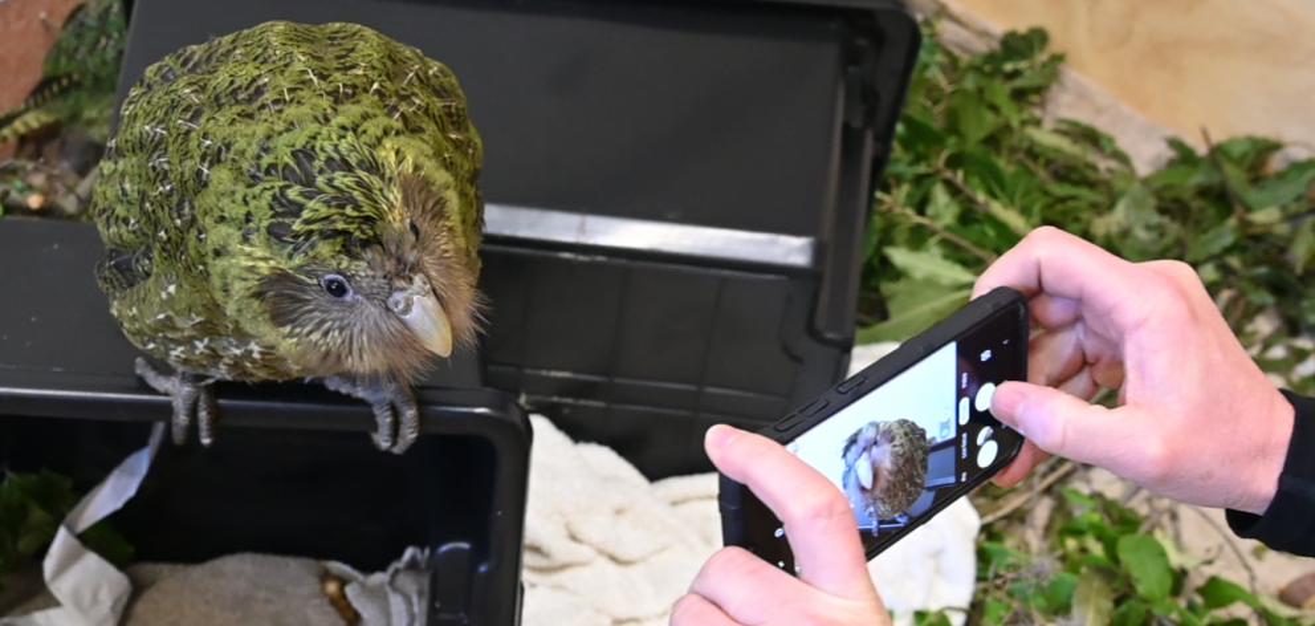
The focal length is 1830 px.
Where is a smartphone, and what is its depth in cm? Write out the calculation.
Location: (902, 431)
Edge pixels: (740, 545), (1026, 336)
Size in pixels = sqrt((1026 - 740)**2 + (545 - 336)**2) = 354 px
Physical size ~ 14.5 cm
Depth = focal length * physical size / size in pixels = 1830 * 14.5 / 354 = 75.0 cm
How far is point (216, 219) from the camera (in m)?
0.717
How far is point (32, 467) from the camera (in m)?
0.986
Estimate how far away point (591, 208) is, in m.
0.979
